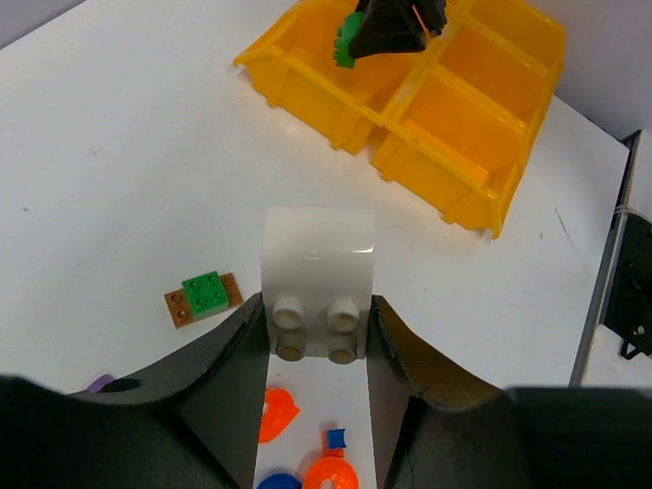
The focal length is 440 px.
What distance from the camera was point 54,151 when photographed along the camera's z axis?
42.1 centimetres

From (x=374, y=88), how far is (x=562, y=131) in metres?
0.314

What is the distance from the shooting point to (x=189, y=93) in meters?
0.492

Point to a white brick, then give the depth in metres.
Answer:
[317, 273], 0.122 metres

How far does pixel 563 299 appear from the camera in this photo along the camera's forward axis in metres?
0.529

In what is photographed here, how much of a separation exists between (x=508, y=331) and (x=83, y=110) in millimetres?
505

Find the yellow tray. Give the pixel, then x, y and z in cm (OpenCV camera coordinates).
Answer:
(464, 197), at (15.1, -5.1, 47.9)

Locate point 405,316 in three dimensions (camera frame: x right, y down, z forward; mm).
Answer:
(83, 75, 459)

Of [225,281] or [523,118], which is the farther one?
[523,118]

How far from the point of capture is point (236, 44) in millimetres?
539

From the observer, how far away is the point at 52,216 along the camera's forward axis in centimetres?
39.7

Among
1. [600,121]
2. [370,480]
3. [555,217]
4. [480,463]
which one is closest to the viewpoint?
[480,463]

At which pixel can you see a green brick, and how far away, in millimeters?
(345, 39), 436 millimeters

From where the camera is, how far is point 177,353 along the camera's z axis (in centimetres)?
9.4

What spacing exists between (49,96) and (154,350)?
27.6 cm

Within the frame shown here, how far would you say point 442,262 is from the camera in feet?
1.637

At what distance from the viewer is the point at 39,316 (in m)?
0.362

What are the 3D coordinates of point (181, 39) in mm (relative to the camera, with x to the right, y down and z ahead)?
(-168, -239, 519)

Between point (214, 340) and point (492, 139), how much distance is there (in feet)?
1.680

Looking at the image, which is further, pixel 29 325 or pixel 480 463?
pixel 29 325
